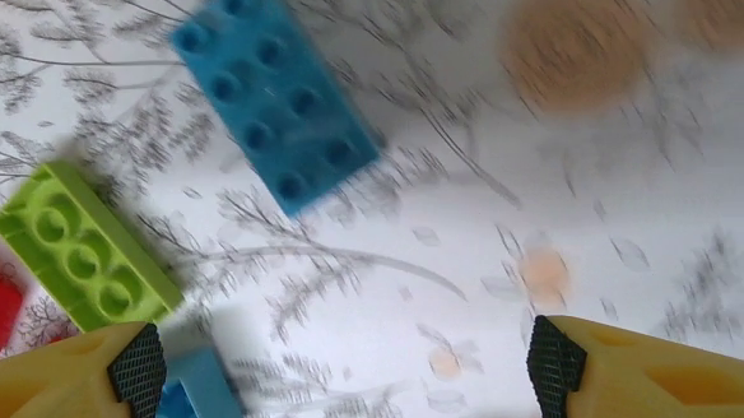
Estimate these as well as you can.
Q: Counting the blue brick @ (x=252, y=57) and the green brick @ (x=85, y=258), how many lie further left in the image than the green brick @ (x=85, y=258): one or none?
A: none
Q: In standard pixel coordinates, does the blue brick @ (x=252, y=57) have a larger x-coordinate than the green brick @ (x=85, y=258)?
A: yes
